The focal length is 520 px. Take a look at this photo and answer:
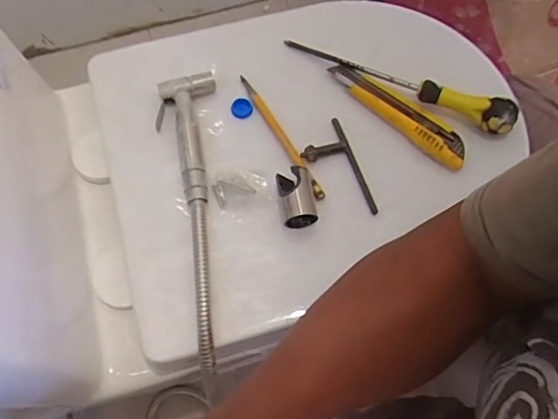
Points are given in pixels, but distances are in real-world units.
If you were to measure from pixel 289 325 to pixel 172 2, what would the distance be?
83.2cm

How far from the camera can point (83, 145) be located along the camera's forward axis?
0.546 m

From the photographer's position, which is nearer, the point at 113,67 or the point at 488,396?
the point at 488,396

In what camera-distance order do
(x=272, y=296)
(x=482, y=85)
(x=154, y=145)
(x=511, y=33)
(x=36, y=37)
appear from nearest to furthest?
(x=272, y=296), (x=154, y=145), (x=482, y=85), (x=511, y=33), (x=36, y=37)

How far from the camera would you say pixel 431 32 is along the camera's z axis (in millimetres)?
578

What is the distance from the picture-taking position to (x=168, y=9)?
1.071m

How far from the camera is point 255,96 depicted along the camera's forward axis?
53.7cm

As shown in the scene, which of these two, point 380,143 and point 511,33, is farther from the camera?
point 511,33

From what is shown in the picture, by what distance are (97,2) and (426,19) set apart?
2.340ft

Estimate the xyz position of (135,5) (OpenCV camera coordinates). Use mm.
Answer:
(-289, -411, 1044)

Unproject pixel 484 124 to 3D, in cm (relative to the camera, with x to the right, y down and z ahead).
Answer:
(20.2, -8.3, 50.8)

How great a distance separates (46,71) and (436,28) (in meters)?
0.866

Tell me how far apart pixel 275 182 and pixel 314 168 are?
0.041m

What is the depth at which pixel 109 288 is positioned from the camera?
19.69 inches

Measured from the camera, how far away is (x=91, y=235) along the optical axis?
52.4 centimetres

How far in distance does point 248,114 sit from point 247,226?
0.118 m

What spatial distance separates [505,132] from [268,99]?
24.1 cm

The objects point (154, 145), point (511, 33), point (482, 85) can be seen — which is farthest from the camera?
point (511, 33)

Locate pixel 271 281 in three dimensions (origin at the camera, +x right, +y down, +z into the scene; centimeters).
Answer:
(-0.7, 6.5, 46.6)

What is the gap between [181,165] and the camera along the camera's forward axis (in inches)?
19.10

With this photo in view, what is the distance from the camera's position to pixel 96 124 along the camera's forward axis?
0.542m

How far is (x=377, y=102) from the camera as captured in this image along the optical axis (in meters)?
0.531

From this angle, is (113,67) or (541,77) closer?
(113,67)
